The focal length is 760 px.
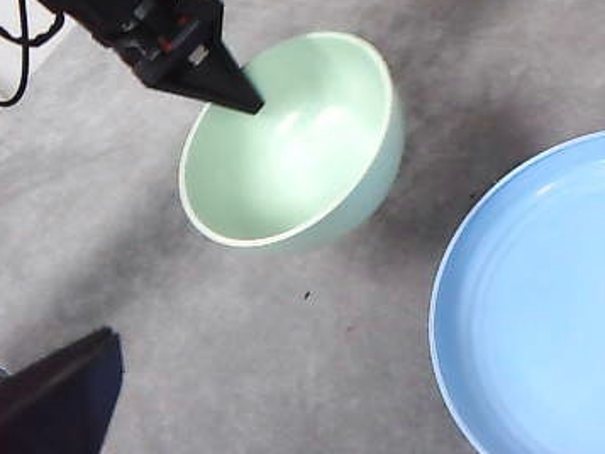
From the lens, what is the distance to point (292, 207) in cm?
45.3

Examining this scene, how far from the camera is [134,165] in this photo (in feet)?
2.137

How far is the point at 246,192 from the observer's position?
45.9 cm

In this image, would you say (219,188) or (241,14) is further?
(241,14)

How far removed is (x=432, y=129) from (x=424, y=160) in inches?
0.98

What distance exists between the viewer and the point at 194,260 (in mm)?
557

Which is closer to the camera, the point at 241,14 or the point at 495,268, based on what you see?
the point at 495,268

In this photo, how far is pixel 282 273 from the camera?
1.661 feet

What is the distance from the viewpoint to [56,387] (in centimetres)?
10.9

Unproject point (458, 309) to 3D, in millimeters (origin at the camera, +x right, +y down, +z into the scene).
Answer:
(83, 44, 404)

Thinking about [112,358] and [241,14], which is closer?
[112,358]

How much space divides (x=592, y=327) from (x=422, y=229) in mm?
125

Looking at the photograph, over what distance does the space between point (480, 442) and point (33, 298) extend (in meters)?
0.397

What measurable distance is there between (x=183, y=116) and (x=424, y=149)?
0.241 metres

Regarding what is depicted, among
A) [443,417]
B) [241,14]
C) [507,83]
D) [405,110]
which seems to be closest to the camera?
[443,417]

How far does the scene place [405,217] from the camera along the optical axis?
474 millimetres

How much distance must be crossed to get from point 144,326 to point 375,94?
0.778 ft

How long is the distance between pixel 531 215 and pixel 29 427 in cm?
35.2

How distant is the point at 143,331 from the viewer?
0.547m

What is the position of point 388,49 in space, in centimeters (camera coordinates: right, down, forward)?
(6.4, -13.3, 56.3)

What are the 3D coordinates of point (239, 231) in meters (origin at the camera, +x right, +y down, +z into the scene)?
(-0.035, 0.002, 0.436)

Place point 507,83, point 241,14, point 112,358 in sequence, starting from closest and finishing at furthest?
1. point 112,358
2. point 507,83
3. point 241,14

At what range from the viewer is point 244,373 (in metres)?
0.481
